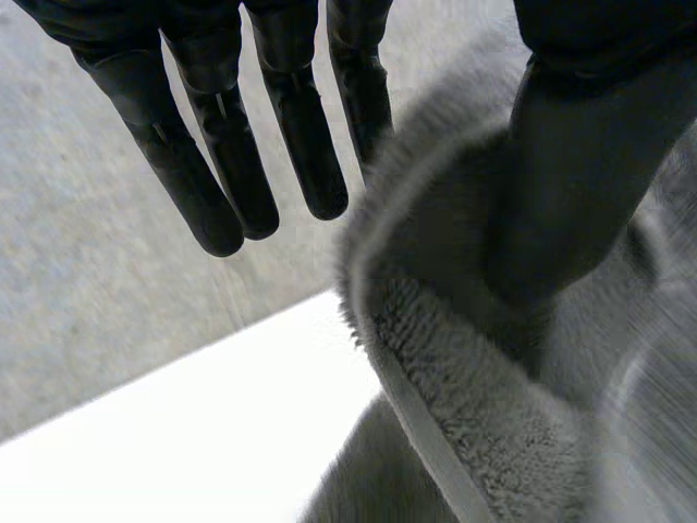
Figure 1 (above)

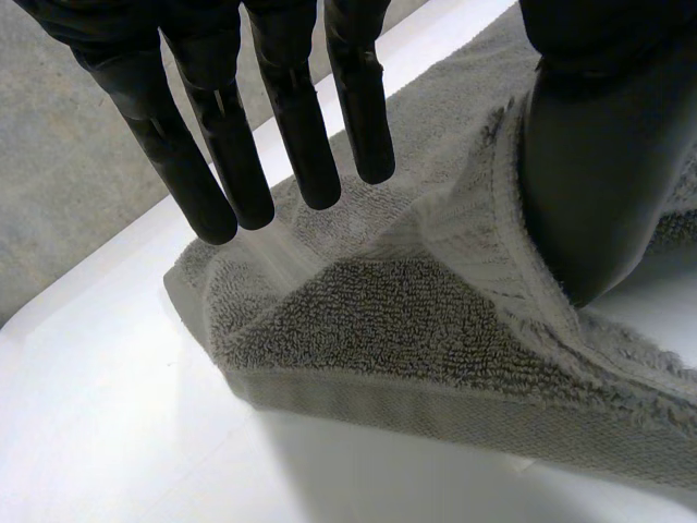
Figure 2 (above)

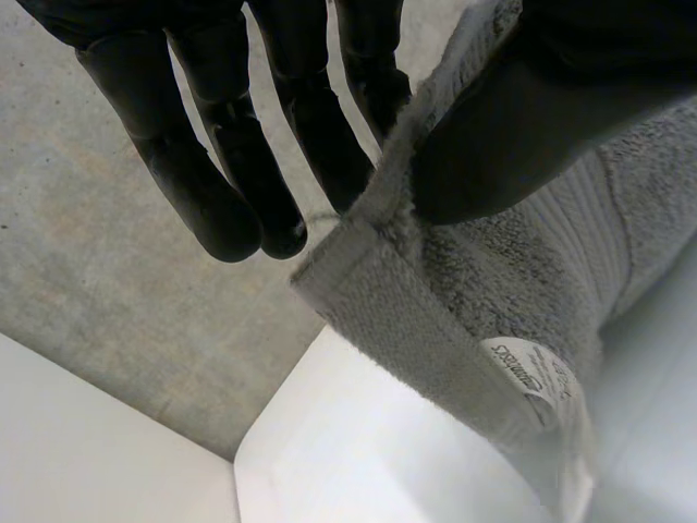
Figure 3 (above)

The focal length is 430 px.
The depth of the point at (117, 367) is 25.5 in.
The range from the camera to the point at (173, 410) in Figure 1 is 18.8 in.
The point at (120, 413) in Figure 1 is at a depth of 20.3 in.
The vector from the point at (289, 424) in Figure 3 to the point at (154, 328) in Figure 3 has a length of 10.2 in.
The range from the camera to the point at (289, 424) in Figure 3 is 23.9 in.
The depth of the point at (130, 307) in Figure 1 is 23.9 in.
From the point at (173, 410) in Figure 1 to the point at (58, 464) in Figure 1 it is 4.6 in.
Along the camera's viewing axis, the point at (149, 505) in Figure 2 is 7.8 in out.
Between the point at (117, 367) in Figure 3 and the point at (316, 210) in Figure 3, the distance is 15.7 in.
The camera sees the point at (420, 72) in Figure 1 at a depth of 33.0 in.
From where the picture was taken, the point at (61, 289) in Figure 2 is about 22.3 in away.
